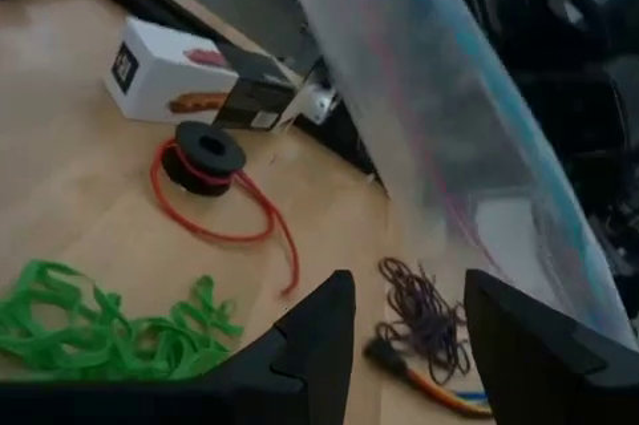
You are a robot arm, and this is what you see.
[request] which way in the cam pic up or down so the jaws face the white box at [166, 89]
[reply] Up
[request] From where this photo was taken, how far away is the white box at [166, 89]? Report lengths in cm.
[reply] 39.8 centimeters
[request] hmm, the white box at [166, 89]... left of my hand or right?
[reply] Left
